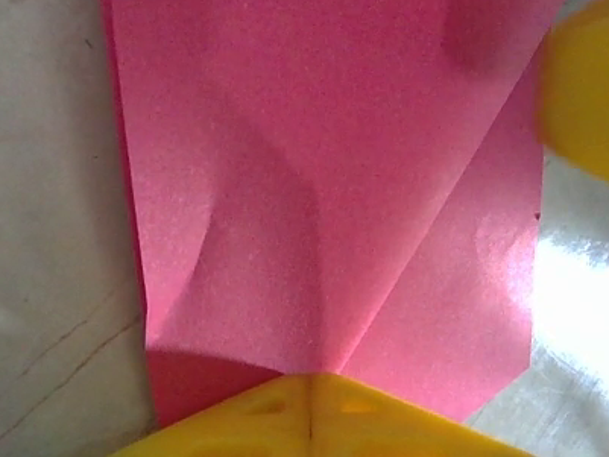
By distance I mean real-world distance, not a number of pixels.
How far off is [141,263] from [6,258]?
0.014m

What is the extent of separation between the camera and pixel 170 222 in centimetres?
7.0

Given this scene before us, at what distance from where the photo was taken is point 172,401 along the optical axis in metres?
0.078

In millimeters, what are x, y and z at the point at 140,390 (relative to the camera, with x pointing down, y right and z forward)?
(20, -20, 76)

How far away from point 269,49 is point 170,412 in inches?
1.87

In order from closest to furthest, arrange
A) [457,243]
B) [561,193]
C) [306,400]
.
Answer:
[306,400]
[457,243]
[561,193]

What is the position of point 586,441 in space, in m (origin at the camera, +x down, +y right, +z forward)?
(0.067, 0.089, 0.192)

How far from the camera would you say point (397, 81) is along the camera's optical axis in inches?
3.37

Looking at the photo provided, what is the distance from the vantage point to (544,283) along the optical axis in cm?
14.6

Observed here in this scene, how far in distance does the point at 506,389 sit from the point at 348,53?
100 mm

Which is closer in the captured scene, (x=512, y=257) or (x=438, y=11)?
(x=438, y=11)

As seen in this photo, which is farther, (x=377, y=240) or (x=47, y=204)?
(x=377, y=240)

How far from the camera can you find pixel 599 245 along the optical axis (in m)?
0.163

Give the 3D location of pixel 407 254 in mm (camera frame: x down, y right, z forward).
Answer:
(4, 17, 98)

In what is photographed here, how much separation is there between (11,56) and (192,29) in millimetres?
19

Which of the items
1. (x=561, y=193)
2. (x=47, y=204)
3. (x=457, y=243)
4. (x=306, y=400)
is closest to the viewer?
(x=47, y=204)

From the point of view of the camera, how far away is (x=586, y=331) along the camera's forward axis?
0.172 meters

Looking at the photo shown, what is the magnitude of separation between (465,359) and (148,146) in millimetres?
83

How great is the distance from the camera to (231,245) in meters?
0.075

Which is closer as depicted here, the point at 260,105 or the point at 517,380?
the point at 260,105

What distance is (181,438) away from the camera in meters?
0.074

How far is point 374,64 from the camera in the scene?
8.2cm
